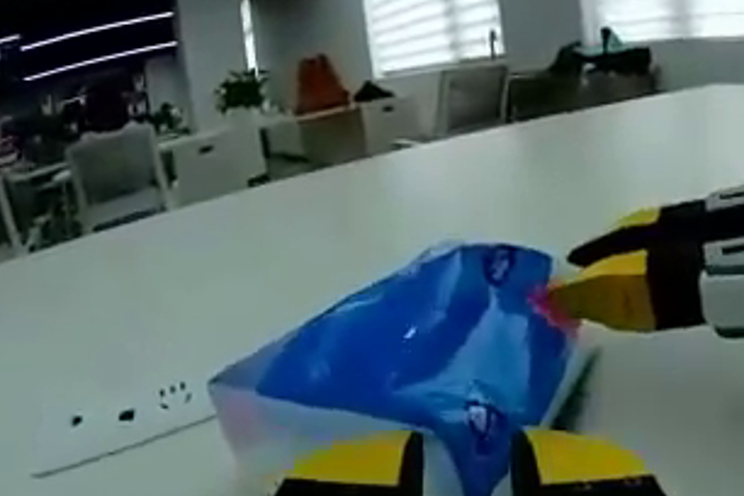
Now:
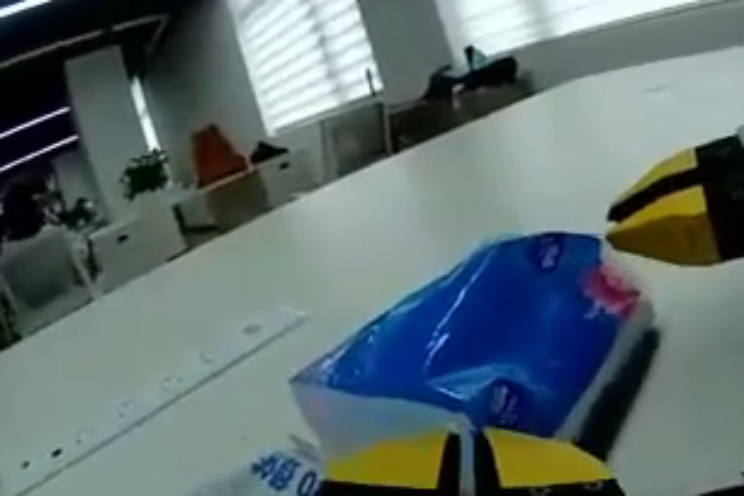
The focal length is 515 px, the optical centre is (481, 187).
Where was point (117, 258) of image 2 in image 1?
[195, 171]
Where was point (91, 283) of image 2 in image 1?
[166, 188]
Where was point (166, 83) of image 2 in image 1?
[278, 7]
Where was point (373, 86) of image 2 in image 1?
[494, 48]
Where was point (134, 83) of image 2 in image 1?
[245, 1]
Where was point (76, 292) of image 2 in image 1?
[149, 194]
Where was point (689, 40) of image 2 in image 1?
out of view
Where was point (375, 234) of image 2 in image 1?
[557, 202]
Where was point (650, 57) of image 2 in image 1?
out of view
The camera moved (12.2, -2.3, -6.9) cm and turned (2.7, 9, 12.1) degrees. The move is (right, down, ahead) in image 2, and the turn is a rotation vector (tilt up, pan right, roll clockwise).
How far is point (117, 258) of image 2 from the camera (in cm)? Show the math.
Same point in image 1: (195, 171)
Lens distortion: too large to triangulate
Depth: about 255.4 cm
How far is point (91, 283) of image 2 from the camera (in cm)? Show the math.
Same point in image 1: (166, 188)
Lens distortion: too large to triangulate
Depth: about 217.3 cm
